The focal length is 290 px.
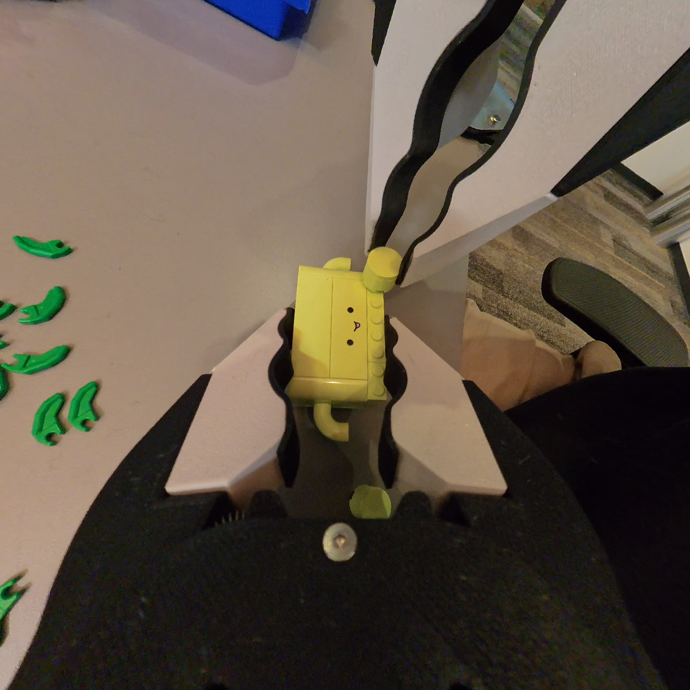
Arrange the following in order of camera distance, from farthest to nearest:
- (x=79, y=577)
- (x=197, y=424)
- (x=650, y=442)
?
(x=650, y=442) → (x=197, y=424) → (x=79, y=577)

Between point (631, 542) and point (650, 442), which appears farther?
point (650, 442)

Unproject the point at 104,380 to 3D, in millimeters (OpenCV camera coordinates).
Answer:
(-101, 15, 122)

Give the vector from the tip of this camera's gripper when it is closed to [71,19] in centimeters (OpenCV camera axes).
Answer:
(-16.1, -17.7, 1.8)

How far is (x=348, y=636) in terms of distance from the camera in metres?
0.040

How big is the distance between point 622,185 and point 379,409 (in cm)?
320.0

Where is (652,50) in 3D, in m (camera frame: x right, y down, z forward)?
(0.059, -0.056, 0.055)

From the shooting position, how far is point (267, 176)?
0.186 metres

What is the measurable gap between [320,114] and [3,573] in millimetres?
299

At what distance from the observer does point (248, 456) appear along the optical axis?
0.225 feet

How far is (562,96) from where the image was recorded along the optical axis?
0.066 m

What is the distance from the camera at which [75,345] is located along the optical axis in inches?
4.79

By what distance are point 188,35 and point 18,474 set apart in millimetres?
277

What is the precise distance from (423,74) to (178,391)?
0.477 feet

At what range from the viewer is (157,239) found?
14.8 cm

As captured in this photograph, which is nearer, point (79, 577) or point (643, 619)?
point (79, 577)

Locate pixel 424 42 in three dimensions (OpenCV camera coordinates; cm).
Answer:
(2.1, -8.1, 7.8)

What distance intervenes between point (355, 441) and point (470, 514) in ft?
0.320

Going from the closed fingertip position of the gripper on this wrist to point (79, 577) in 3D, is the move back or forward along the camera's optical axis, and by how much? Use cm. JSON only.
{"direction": "back", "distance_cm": 10.4}

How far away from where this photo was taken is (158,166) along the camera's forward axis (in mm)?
161

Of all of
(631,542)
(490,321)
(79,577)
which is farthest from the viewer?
(490,321)

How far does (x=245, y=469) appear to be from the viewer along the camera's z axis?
6.5cm

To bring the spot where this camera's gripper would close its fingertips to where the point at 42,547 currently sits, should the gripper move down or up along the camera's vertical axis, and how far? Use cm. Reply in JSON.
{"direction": "down", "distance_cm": 8.4}

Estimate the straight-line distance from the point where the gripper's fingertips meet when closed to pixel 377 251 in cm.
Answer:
4.0

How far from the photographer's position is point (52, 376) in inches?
4.56

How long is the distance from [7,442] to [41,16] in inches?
9.20

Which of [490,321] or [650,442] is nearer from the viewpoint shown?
[650,442]
